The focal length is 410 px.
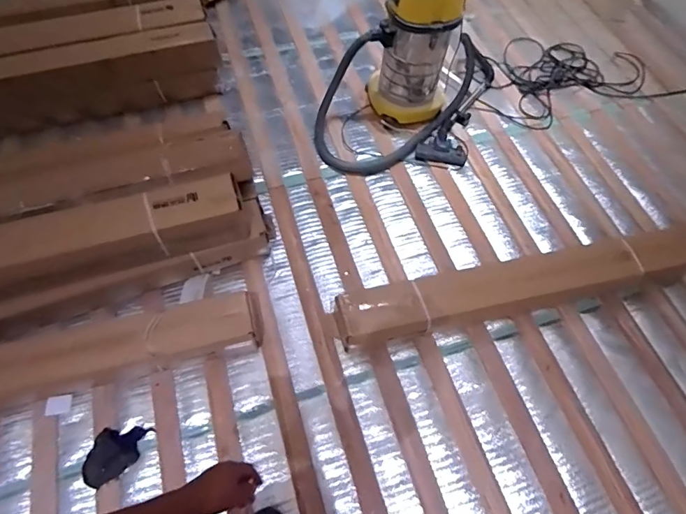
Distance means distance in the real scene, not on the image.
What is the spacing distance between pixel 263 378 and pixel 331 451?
0.347 m

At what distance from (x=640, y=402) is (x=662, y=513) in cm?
40.2

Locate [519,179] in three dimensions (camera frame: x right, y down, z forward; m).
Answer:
(0.826, -0.362, 1.942)

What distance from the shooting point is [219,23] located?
240.3 cm

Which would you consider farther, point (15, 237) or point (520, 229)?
point (520, 229)

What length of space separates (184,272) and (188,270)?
21 millimetres

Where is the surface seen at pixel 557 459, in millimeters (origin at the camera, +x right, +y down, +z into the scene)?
(710, 670, 1370)

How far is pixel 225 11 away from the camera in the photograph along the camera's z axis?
2422 mm

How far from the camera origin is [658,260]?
158.3cm

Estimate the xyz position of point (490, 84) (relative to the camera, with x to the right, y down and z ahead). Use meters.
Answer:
(0.804, -0.937, 2.257)

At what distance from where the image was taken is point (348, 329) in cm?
157.5

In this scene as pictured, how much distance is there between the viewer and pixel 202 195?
57.24 inches

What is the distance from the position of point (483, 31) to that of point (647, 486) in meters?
2.330

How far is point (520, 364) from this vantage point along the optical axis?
1530 millimetres

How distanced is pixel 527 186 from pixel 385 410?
1223 millimetres

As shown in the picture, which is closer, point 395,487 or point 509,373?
point 395,487

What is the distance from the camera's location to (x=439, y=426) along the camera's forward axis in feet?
4.699

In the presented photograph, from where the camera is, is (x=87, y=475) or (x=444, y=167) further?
(x=444, y=167)

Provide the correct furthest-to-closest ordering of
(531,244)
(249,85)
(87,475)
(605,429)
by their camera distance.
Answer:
(249,85) → (531,244) → (605,429) → (87,475)

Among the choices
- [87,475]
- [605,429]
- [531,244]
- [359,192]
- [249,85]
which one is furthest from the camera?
[249,85]

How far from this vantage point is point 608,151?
2051 millimetres

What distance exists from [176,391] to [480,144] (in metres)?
1.721

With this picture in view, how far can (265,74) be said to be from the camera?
224.8cm
